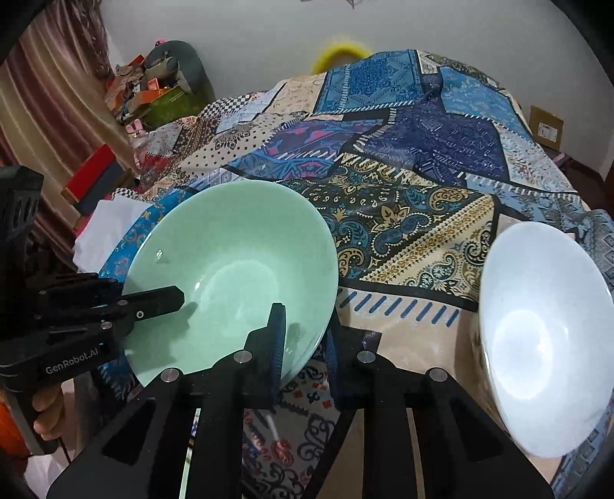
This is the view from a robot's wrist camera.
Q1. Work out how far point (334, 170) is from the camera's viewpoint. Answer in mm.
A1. 244

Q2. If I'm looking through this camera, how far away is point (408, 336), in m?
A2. 0.127

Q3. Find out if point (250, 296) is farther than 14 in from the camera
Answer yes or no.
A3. No

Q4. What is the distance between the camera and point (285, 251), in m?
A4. 0.158

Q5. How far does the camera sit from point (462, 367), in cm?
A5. 10.7

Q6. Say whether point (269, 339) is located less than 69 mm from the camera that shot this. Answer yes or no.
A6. No

